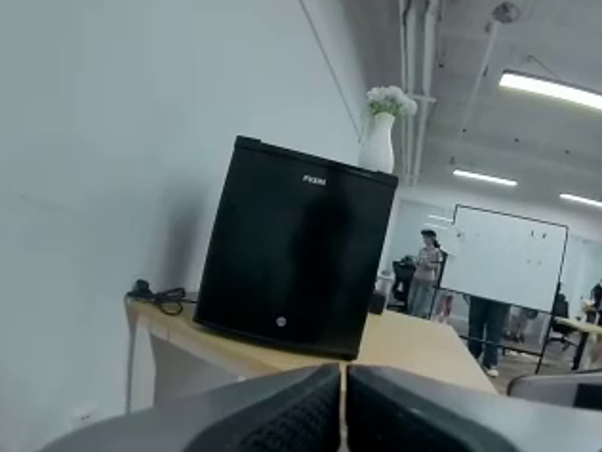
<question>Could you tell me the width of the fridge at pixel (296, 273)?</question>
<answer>For the fridge at pixel (296, 273), the width is 41.0 centimetres.</answer>
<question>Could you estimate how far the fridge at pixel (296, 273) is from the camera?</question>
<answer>The distance from the camera to the fridge at pixel (296, 273) is 67.3 centimetres.</answer>
